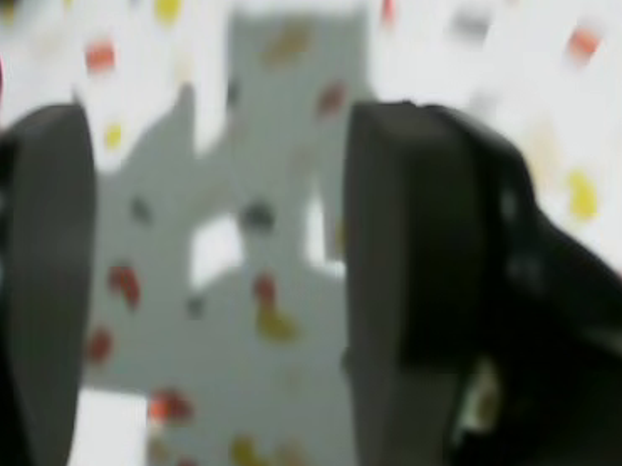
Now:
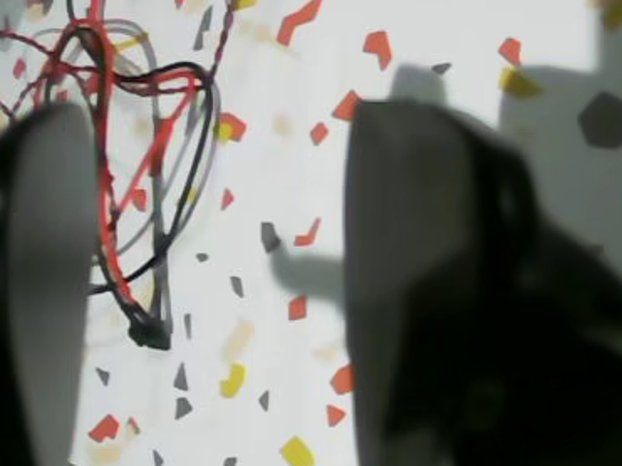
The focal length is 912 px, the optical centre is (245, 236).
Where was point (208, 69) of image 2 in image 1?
out of view
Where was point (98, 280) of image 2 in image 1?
out of view
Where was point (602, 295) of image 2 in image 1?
on the gripper
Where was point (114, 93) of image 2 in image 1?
out of view
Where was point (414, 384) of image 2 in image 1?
on the gripper
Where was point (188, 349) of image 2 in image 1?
out of view
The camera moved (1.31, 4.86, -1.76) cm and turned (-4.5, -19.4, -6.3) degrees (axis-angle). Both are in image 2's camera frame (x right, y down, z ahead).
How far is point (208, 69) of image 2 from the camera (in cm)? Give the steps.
In image 1: out of view, so can't triangulate
Estimated depth ≈ 31.3 cm
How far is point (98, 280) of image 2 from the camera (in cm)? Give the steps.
In image 1: out of view, so can't triangulate
Estimated depth ≈ 33.9 cm
